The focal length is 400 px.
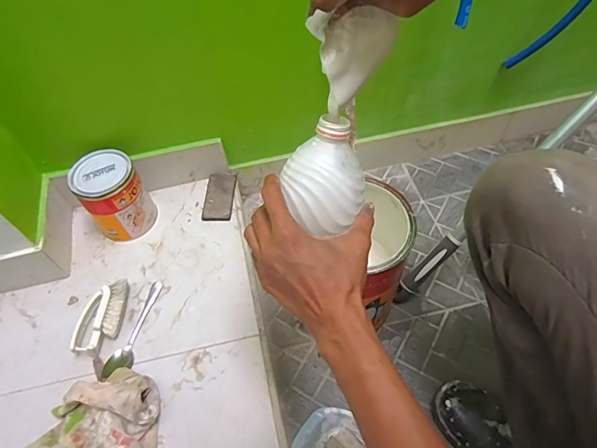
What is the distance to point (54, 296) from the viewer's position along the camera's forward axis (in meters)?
0.695

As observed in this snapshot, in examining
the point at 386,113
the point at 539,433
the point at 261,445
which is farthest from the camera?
the point at 386,113

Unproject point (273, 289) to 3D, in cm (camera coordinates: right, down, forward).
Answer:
(-2.4, 6.1, 37.6)

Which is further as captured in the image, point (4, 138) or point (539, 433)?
point (4, 138)

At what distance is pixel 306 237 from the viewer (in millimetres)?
356

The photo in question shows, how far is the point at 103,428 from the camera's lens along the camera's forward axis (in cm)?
51.8

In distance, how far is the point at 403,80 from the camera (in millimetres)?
798

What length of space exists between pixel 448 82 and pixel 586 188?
56.7 cm

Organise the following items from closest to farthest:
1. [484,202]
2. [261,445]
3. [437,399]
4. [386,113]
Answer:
[484,202], [261,445], [437,399], [386,113]

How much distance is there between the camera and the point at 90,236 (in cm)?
77.3

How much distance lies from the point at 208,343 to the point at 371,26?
50.9cm

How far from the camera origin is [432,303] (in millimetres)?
751

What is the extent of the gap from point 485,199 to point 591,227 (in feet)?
0.265

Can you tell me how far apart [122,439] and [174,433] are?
7.6 centimetres

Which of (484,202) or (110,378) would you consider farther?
(110,378)

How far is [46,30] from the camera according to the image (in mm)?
594

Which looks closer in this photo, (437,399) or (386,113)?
(437,399)

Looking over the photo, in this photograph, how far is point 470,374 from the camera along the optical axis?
68.5 centimetres

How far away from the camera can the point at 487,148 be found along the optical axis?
38.92 inches

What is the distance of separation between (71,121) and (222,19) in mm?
310

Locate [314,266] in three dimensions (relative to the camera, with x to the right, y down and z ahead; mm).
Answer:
(14, 37, 350)

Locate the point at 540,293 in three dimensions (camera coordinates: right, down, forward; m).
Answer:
(0.207, 0.059, 0.350)

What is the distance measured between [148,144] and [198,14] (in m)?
0.251
